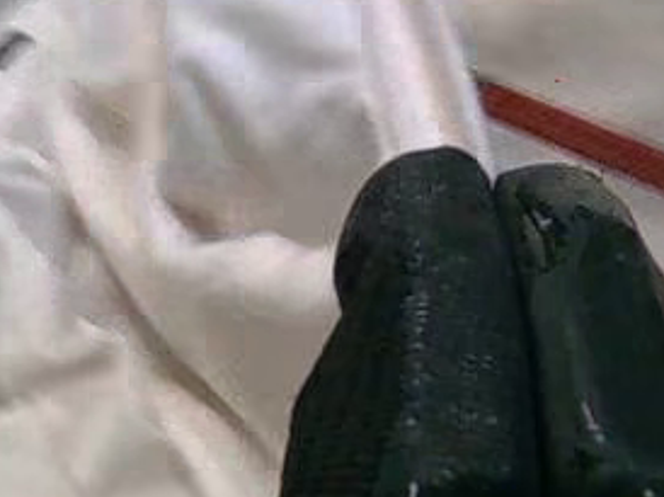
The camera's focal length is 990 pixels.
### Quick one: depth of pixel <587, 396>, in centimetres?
6.3 centimetres

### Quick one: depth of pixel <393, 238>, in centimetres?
7.7 centimetres

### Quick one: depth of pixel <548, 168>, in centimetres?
9.3 centimetres

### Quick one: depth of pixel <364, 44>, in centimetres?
12.8 centimetres

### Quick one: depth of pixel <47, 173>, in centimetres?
25.1 centimetres

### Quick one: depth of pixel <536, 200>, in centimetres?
8.5 centimetres

